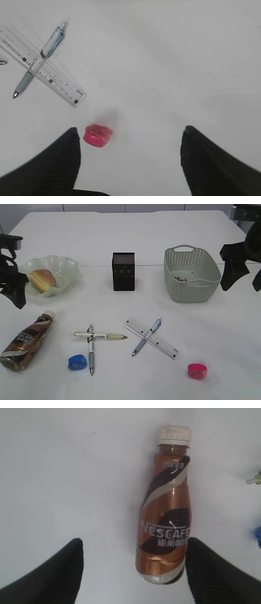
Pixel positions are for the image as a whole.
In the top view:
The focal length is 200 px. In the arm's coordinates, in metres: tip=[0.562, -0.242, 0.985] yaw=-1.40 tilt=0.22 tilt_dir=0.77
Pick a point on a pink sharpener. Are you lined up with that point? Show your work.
Pink sharpener: pixel (97, 136)
Where the gripper would land: (142, 75)
Error right in the picture ≈ -0.064 m
Error up in the picture ≈ -0.084 m
Picture right, in the arm's axes = (cos(yaw), sin(yaw)) = (cos(-1.40), sin(-1.40)) = (0.170, -0.985)
Picture up, in the arm's axes = (-sin(yaw), cos(yaw)) = (0.985, 0.170)
Move = error right × picture right + error up × picture up = -0.064 × (0.170, -0.985) + (-0.084) × (0.985, 0.170) = (-0.094, 0.049) m
New position = tip + move = (0.562, -0.242) + (-0.094, 0.049) = (0.468, -0.193) m
Length of the move = √((-0.094)² + 0.049²) = 0.106 m
Lined up (within 0.02 m)? 0.106 ≥ 0.02, so no
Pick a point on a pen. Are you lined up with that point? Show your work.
Pen: pixel (52, 43)
Where the gripper would land: (142, 75)
Error right in the picture ≈ -0.138 m
Error up in the picture ≈ 0.048 m
Picture right, in the arm's axes = (cos(yaw), sin(yaw)) = (cos(-1.40), sin(-1.40)) = (0.170, -0.985)
Picture up, in the arm's axes = (-sin(yaw), cos(yaw)) = (0.985, 0.170)
Move = error right × picture right + error up × picture up = -0.138 × (0.170, -0.985) + 0.048 × (0.985, 0.170) = (0.024, 0.144) m
New position = tip + move = (0.562, -0.242) + (0.024, 0.144) = (0.586, -0.098) m
Length of the move = √(0.024² + 0.144²) = 0.146 m
Lined up (within 0.02 m)? 0.146 ≥ 0.02, so no
